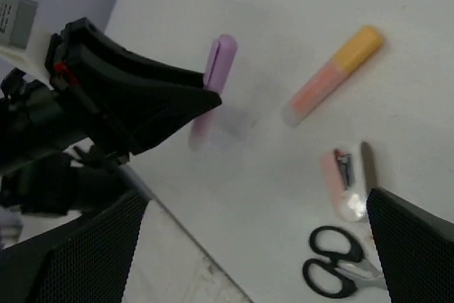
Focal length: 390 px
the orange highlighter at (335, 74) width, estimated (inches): 0.9
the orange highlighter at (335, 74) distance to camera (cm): 34.7
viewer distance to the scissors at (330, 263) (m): 0.331
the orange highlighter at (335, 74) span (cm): 12.3
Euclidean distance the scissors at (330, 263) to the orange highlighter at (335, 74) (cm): 16.4
